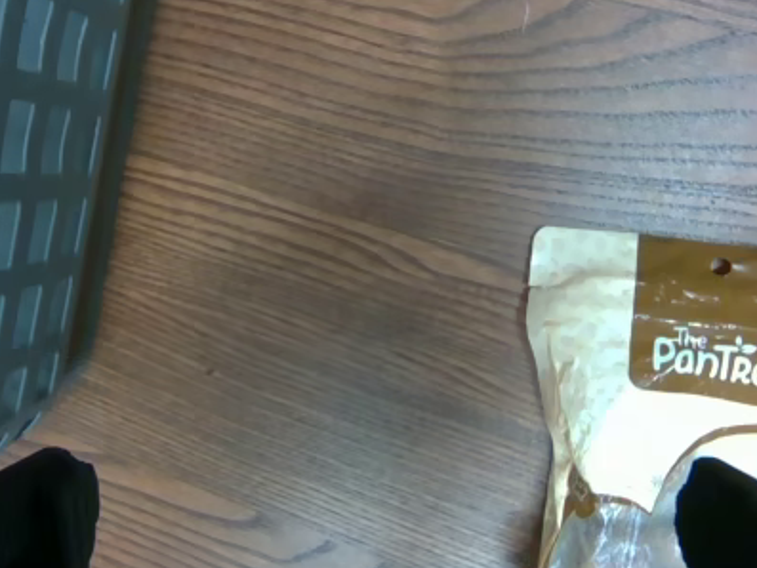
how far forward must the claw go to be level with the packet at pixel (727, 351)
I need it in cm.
Estimated 13.6cm.
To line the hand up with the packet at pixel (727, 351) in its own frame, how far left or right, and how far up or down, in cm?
It's 13.9cm to the right and 6.7cm down in the gripper's frame.
